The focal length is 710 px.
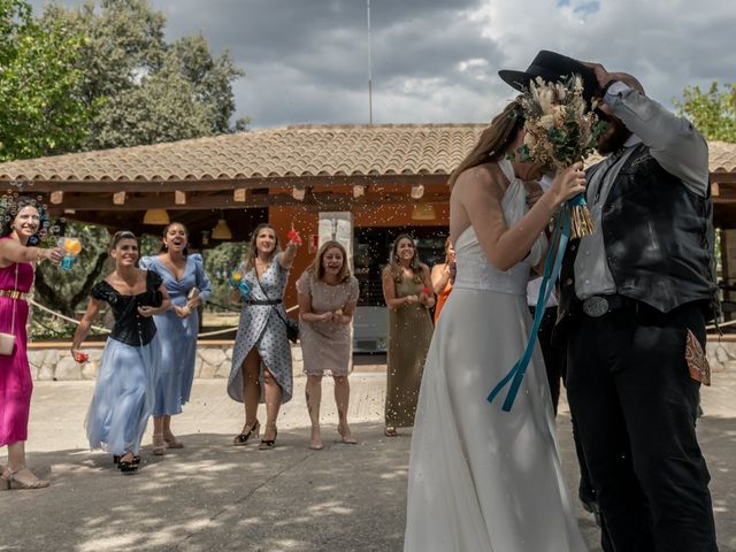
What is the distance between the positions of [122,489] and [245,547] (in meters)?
1.64

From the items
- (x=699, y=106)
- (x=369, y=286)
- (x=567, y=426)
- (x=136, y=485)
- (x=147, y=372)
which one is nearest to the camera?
(x=136, y=485)

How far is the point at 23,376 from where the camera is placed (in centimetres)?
487

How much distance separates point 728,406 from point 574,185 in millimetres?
6657

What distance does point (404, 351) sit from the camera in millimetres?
6742

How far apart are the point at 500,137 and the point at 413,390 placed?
4.39 m

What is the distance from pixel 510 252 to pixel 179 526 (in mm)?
2408

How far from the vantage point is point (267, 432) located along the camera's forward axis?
19.7 ft

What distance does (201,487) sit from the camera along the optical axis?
15.0ft

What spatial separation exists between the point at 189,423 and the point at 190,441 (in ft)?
3.68

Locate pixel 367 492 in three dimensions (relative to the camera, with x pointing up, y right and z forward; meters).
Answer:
(-1.34, 0.00, 4.36)

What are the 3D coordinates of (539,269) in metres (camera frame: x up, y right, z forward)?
(0.02, 0.65, 2.67)

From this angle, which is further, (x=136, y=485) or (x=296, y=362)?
(x=296, y=362)

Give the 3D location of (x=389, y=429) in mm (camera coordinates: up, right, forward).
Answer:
(-1406, 195, 6480)

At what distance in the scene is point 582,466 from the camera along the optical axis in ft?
11.3

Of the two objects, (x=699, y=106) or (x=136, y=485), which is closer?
(x=136, y=485)

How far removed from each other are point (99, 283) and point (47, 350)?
687 centimetres

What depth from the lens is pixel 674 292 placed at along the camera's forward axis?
2205 millimetres

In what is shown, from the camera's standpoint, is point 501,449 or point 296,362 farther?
point 296,362

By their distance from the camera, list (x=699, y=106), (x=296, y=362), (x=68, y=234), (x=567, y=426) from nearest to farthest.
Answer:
(x=567, y=426) → (x=296, y=362) → (x=68, y=234) → (x=699, y=106)

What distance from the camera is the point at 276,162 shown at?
12.7m

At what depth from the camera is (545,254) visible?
2648mm

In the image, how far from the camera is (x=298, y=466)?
5.19 meters
